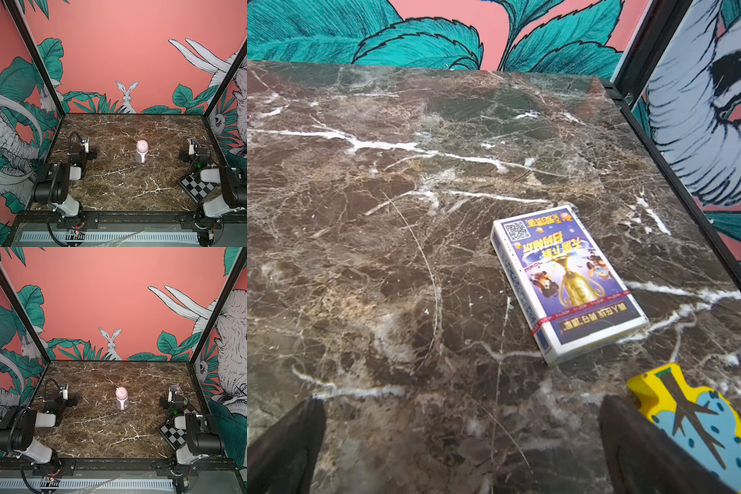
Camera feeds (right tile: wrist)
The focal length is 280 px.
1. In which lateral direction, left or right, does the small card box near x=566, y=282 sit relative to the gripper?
right
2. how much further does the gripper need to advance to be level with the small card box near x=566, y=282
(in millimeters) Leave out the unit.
79
